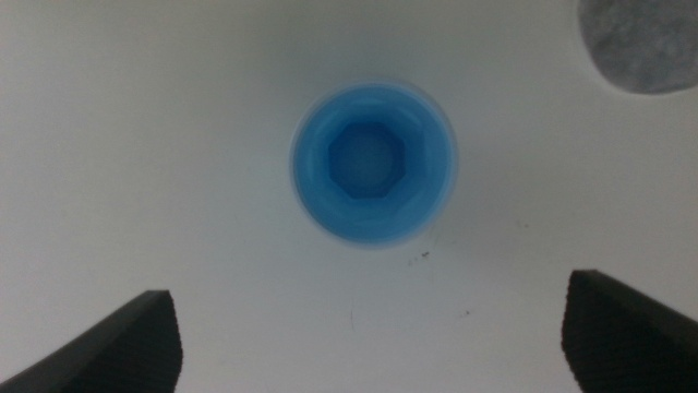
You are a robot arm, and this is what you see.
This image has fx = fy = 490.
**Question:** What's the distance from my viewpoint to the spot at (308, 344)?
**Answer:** roughly 11.4 inches

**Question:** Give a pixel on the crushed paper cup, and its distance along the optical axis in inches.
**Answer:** not in view

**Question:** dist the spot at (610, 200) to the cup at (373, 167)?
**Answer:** roughly 5.2 inches

